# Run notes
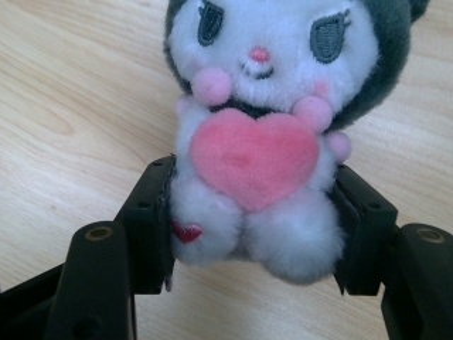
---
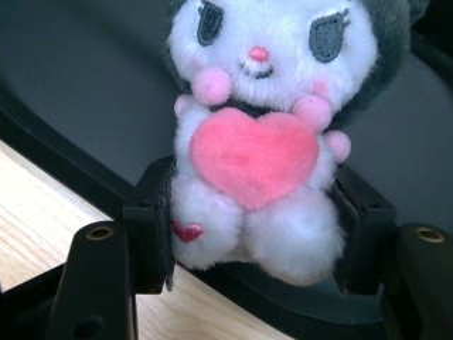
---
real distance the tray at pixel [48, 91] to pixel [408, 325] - 164 millimetres
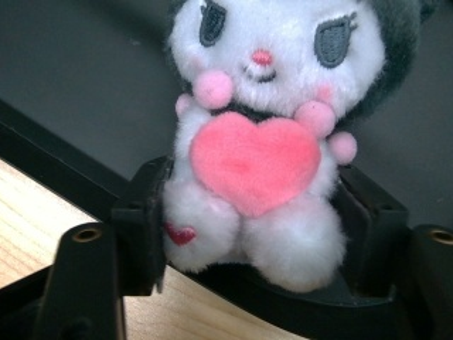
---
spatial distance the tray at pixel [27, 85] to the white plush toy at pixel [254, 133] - 105 millimetres
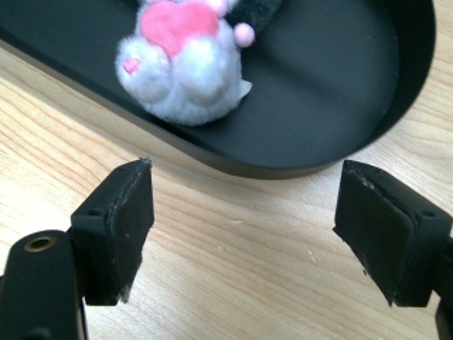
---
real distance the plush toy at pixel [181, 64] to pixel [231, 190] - 69 millimetres
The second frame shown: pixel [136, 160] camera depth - 147 millimetres
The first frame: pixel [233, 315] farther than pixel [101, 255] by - 99 millimetres
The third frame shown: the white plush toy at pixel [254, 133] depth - 66 millimetres
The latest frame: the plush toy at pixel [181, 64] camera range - 119 millimetres
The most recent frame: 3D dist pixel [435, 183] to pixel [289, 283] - 94 millimetres
